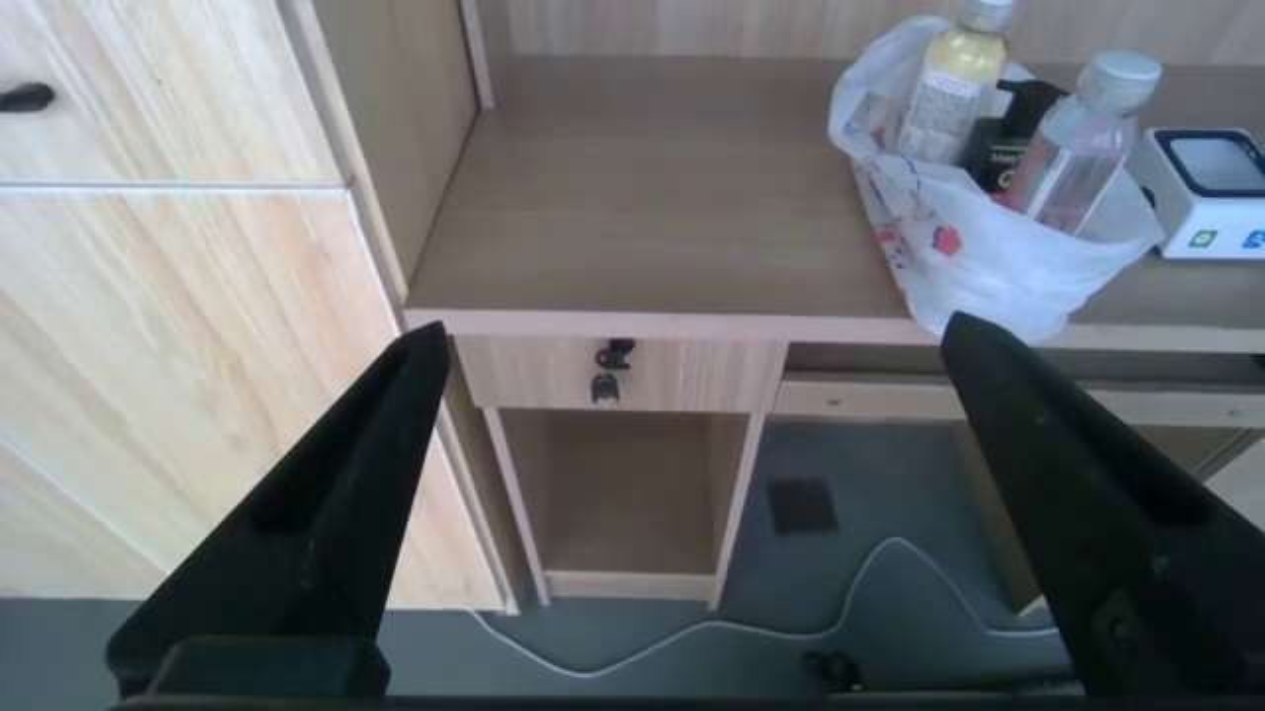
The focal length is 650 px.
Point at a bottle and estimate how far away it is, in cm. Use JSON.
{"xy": [963, 66], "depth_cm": 47.9}
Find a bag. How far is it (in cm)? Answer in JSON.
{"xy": [981, 263], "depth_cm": 41.1}
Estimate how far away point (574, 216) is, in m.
0.54
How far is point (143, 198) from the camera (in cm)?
40.1
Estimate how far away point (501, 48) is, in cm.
67.4
